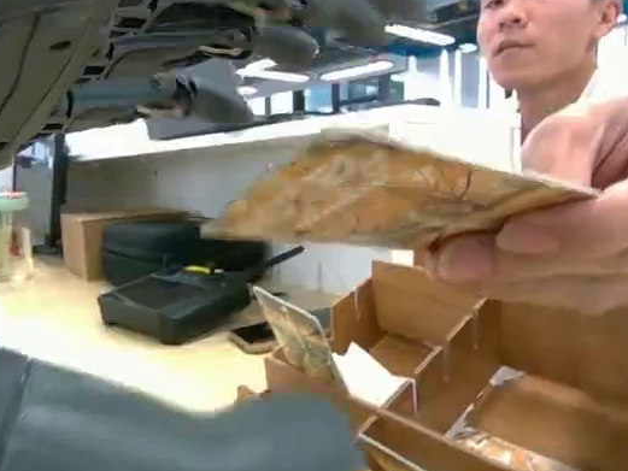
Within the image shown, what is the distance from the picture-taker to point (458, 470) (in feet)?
0.671

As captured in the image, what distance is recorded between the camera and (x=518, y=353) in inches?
11.29

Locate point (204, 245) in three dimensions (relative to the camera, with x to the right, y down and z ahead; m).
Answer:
(-0.173, 0.016, 0.817)

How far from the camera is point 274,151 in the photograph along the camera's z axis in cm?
84.9

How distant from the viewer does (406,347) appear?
1.164 feet

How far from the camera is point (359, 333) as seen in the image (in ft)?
1.180

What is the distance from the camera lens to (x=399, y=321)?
1.167 ft

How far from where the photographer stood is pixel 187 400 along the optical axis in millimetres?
460

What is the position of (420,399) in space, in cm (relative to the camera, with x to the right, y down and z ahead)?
(5.3, 8.2, 25.7)

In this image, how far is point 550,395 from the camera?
27.0 centimetres

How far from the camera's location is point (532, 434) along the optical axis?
25.4 centimetres
